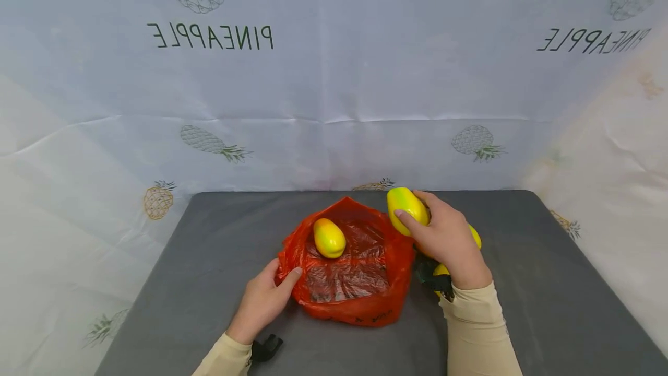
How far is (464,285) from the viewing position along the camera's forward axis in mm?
327

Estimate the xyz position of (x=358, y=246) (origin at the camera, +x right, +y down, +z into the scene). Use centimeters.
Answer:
(5.8, 15.8, 57.8)

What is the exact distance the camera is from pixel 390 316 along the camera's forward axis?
0.445 m

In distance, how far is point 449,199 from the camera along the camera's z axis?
0.658m

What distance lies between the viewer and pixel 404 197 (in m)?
0.452

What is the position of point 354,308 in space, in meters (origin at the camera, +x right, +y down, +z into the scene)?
(0.035, 0.235, 0.420)

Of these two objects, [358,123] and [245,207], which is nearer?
[358,123]

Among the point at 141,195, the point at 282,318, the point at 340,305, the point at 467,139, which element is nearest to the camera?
the point at 340,305

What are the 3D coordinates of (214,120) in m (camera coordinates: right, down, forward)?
(-0.250, -0.154, 0.499)

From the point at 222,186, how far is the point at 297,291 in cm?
42.1

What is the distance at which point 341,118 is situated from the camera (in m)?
0.491

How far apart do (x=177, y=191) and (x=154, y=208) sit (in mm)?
74

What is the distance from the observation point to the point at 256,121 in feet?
1.649

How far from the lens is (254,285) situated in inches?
16.26

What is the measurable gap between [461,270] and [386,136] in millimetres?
344

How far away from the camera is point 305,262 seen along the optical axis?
0.553m

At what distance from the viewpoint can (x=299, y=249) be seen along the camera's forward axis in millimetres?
520

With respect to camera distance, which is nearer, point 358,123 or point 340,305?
point 340,305

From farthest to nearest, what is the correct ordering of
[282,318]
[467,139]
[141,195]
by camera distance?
[141,195] > [467,139] > [282,318]

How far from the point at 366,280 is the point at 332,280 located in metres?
0.073

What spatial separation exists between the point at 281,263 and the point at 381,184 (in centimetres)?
36.8

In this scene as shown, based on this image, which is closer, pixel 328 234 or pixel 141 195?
pixel 328 234

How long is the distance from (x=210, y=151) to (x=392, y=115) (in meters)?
0.434
